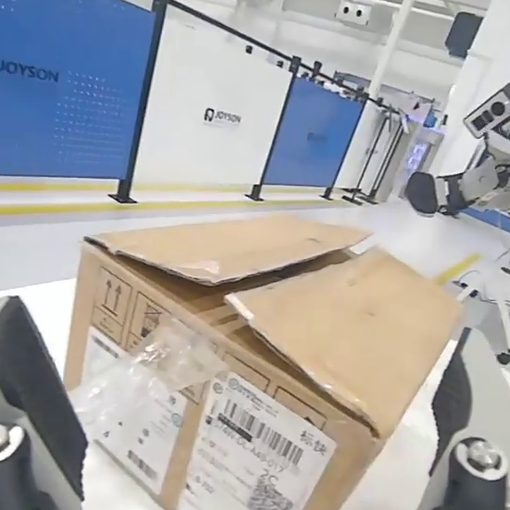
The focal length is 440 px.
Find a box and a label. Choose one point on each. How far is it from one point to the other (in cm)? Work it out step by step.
Box: pixel (326, 339), depth ~ 28.0 cm
Label: pixel (255, 464), depth ~ 26.9 cm
Offset in the image plane ~ 8.8 cm
Depth offset = 28.0 - 26.9 = 1.1 cm
Straight-line distance = sqrt(offset in the image plane**2 + depth offset**2) = sqrt(8.8**2 + 1.1**2) = 8.9 cm
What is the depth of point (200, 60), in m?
2.650
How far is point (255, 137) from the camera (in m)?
3.392
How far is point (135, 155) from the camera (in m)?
2.671
